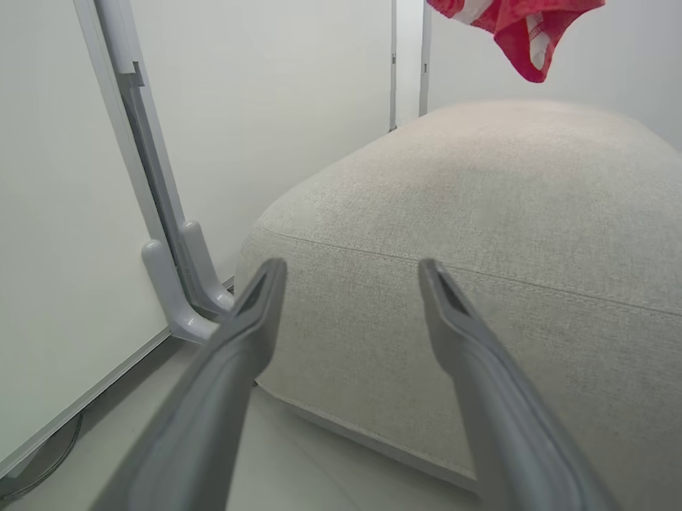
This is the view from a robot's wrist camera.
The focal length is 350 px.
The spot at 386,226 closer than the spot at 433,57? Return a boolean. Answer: true
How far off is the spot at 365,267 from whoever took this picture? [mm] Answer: 318
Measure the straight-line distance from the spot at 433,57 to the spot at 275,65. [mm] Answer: 757
